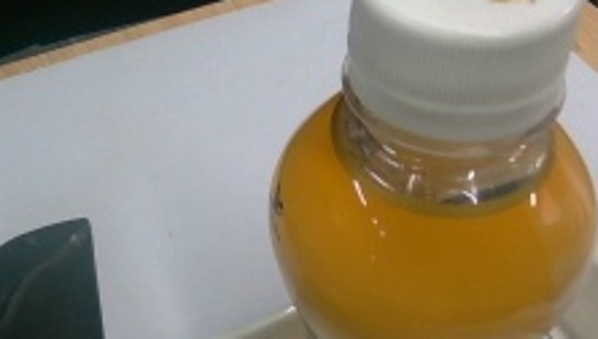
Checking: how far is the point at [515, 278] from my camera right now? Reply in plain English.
The point at [515, 278] sits about 3.5 inches away.
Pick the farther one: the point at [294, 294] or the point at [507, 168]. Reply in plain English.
The more distant is the point at [294, 294].
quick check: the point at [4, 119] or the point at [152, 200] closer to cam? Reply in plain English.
The point at [152, 200] is nearer.
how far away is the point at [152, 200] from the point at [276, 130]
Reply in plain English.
Best guess: 2.8 inches.
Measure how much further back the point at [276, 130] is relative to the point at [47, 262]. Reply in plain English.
The gap is 8.8 inches.
